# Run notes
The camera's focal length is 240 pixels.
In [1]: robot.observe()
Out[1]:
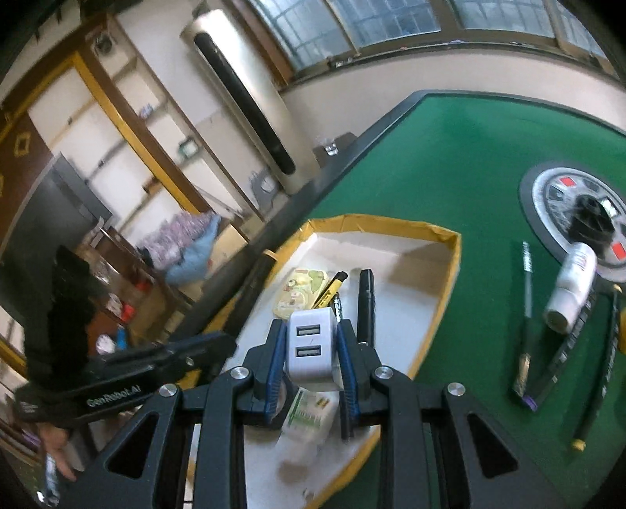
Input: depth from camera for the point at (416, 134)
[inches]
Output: roughly 15.4 inches
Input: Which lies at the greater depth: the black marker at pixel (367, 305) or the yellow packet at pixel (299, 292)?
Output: the yellow packet
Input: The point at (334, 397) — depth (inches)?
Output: roughly 6.2 inches
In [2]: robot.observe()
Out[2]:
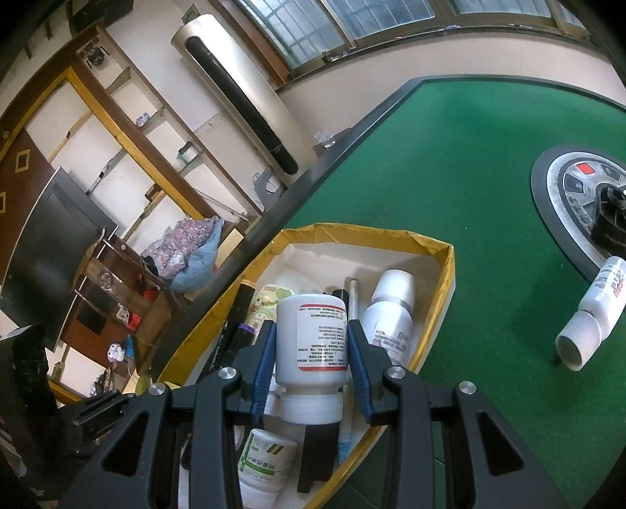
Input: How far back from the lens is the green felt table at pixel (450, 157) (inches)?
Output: roughly 9.4 inches
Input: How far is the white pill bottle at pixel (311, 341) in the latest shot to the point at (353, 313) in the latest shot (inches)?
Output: roughly 3.5 inches
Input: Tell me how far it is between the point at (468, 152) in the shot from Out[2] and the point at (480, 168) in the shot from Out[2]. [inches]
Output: roughly 1.7 inches
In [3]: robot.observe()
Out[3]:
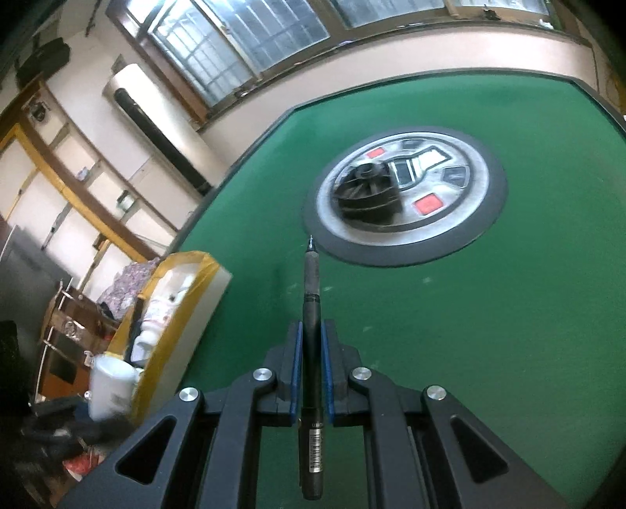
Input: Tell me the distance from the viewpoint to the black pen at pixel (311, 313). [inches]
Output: roughly 4.5 inches
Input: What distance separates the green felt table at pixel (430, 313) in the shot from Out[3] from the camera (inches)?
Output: roughly 5.5 inches
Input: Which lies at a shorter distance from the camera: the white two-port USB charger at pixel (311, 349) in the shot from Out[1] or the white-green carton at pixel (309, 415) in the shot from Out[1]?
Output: the white two-port USB charger
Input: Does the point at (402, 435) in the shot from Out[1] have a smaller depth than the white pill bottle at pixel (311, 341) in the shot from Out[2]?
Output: yep
